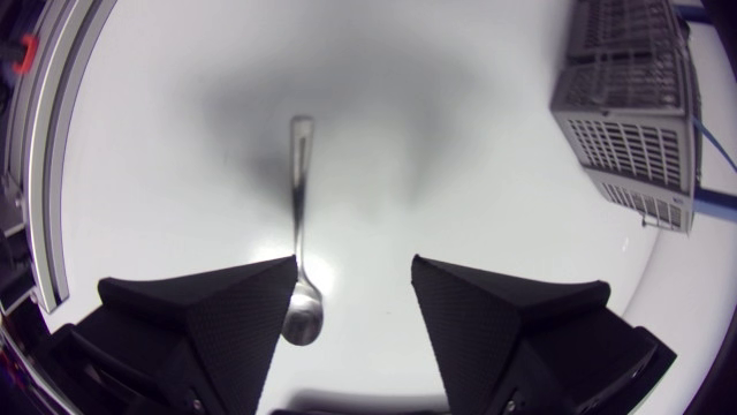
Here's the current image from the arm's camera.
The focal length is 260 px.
Operator: Pixel 411,375: more than 11 inches from the lens or not? Answer yes or no.
Robot: No
Operator: If you measured straight from pixel 411,375 to pixel 228,145 with a ruler, what would you get (inches)? Use a full sentence.
Robot: Measured in 3D, the distance from pixel 411,375 to pixel 228,145 is 8.7 inches.
Operator: Pixel 372,405 or pixel 447,212, which one's closer? Use a full sentence.
Robot: In the comparison between pixel 447,212 and pixel 372,405, the closer to the camera is pixel 447,212.
Operator: Work out how far pixel 326,312 is from pixel 418,393. I need it in inches. Use a full sentence.
Robot: The straight-line distance between pixel 326,312 and pixel 418,393 is 5.7 inches.
Operator: Which has the larger depth value, pixel 326,312 or pixel 228,145? Use a full sentence.
Robot: Of the pair pixel 326,312 and pixel 228,145, the one farther out is pixel 326,312.
Operator: Give me the depth of pixel 418,393. I need it in inches. Use a full sentence.
Robot: The depth of pixel 418,393 is 7.6 inches.
Operator: Tell me the distance from the camera to pixel 337,113. I need it in inches. Use a full sentence.
Robot: In this image, the depth of pixel 337,113 is roughly 5.1 inches.
